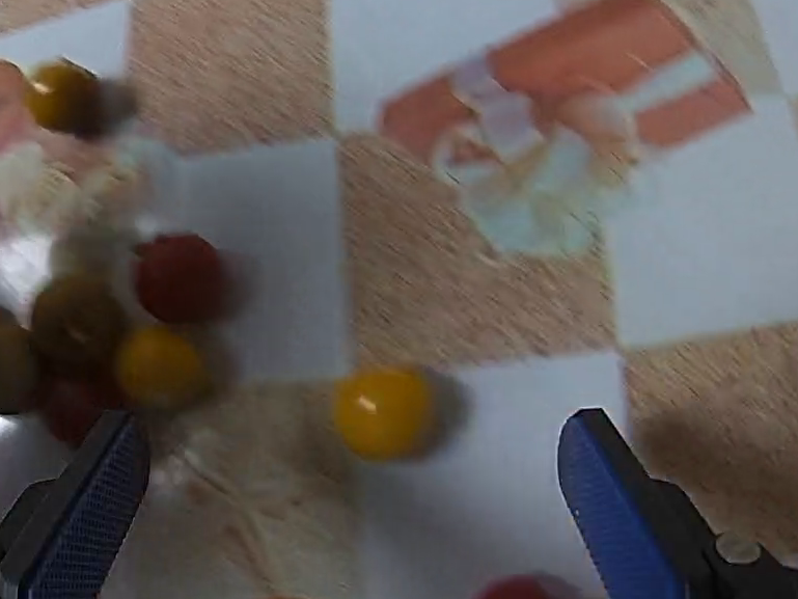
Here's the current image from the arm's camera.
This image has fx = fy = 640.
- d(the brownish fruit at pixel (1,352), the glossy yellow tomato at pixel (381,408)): 4 inches
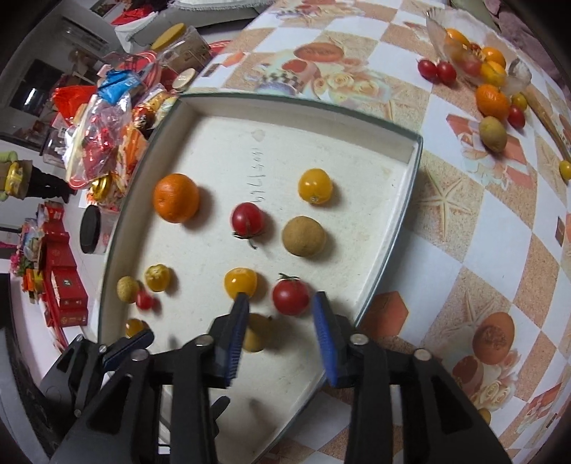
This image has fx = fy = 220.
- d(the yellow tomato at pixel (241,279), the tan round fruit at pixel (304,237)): 2 inches
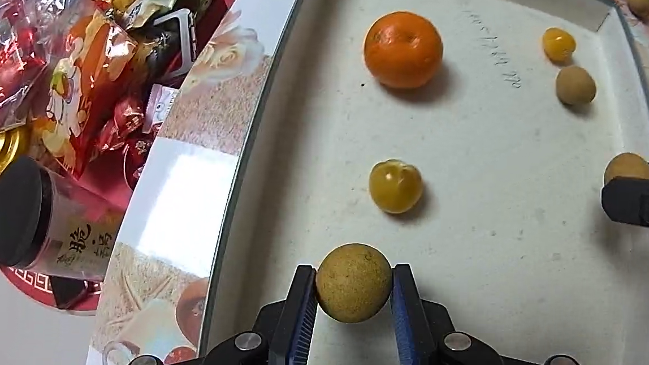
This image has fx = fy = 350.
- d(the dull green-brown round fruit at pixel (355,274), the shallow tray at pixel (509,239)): 3 inches
